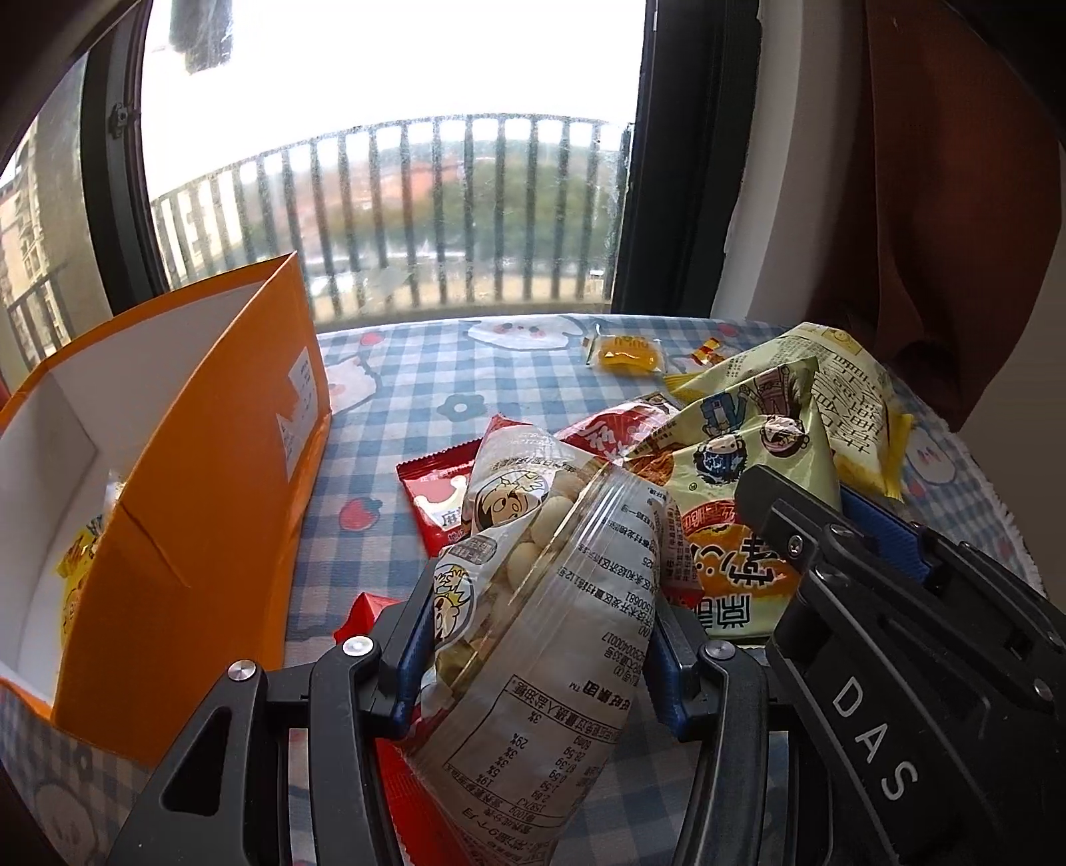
Which object has the greater depth, the pale yellow puffy bag at (867, 431) or the small orange jelly packet at (616, 353)?
Answer:
small orange jelly packet
Give me a length estimate for the small orange jelly packet at (616, 353). Give it in mm. Number only.
Answer:
64
Which of the blue checked cloth at (427, 386) and the orange box at (201, 395) is at the front, depth-wise?
Answer:
orange box
